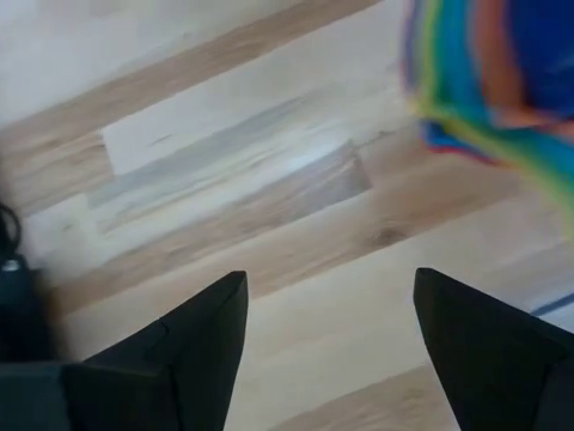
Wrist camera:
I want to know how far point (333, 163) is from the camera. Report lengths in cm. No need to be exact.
29 centimeters.
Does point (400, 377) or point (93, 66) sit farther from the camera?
Point (93, 66).
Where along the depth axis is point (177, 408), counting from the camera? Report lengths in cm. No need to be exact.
6 centimeters.
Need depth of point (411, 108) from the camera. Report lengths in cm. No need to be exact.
29 centimeters.
